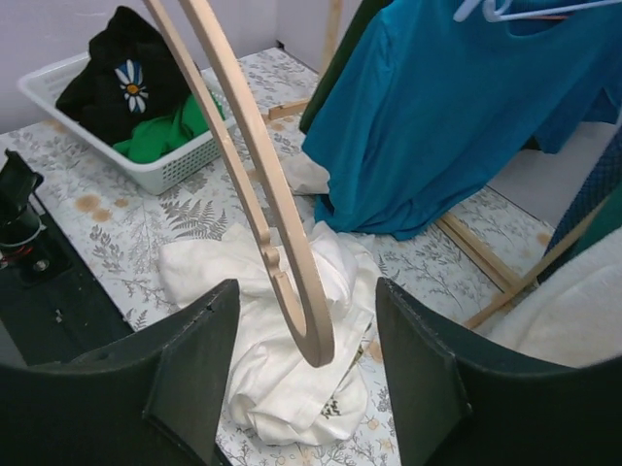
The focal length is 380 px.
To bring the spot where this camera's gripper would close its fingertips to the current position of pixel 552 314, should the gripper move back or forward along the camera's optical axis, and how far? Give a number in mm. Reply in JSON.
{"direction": "forward", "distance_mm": 233}

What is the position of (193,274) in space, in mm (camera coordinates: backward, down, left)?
(-532, 52, 164)

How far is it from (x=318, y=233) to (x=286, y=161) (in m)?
0.290

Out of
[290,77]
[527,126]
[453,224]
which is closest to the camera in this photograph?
[527,126]

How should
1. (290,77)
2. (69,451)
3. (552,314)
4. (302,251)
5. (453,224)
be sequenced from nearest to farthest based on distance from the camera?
1. (69,451)
2. (302,251)
3. (552,314)
4. (453,224)
5. (290,77)

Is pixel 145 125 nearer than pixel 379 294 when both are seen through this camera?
No

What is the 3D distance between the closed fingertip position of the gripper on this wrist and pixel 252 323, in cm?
35.6

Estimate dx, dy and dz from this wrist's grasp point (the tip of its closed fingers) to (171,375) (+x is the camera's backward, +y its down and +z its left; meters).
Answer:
(0.073, 0.009, 0.027)

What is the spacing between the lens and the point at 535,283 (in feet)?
1.947

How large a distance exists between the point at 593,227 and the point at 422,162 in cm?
22.5

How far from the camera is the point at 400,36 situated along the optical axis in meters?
0.349

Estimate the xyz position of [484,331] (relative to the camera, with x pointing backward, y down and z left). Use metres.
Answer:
(-0.597, 0.148, -0.272)

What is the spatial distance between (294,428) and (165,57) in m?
0.577

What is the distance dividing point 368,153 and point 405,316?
39.0cm

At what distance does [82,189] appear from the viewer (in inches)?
26.21

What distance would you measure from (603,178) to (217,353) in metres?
0.527

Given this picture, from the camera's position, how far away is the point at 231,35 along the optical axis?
3.295ft

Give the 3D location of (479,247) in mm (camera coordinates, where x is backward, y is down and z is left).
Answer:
(-670, 17, -296)

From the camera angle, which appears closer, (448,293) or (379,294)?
(379,294)

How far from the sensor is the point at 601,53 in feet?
1.666

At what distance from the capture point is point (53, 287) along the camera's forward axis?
1.807 ft

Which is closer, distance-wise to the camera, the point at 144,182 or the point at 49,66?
the point at 144,182

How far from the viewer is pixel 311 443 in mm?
462

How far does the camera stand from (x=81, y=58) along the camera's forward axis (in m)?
0.728

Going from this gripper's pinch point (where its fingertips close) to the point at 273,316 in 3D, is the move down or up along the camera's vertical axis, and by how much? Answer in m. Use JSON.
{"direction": "down", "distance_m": 0.082}

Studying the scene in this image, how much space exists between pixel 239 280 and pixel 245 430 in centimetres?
18.8

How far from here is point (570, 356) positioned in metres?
0.419
